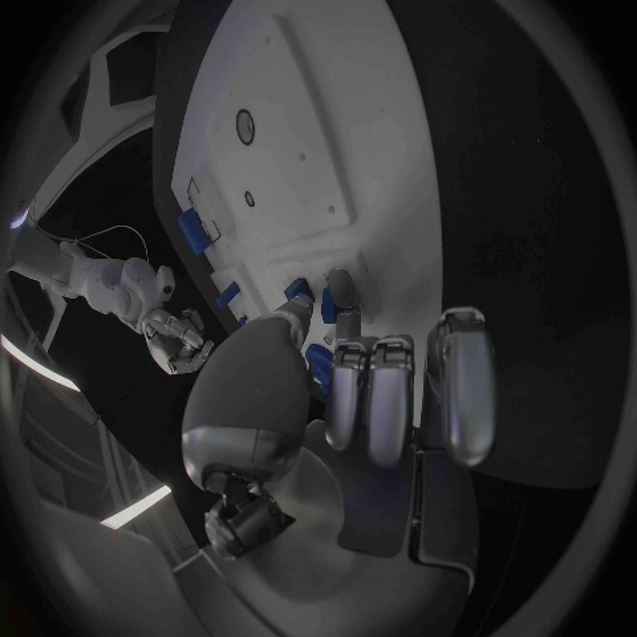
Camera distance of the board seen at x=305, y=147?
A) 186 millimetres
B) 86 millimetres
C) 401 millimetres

B

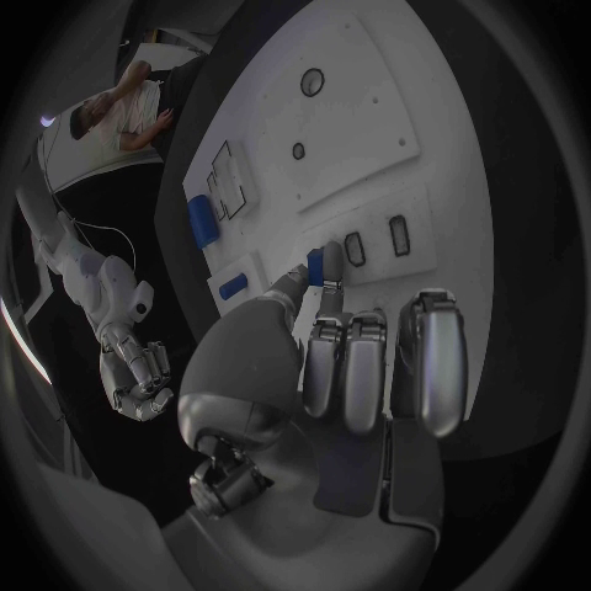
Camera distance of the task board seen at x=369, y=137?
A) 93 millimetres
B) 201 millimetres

A

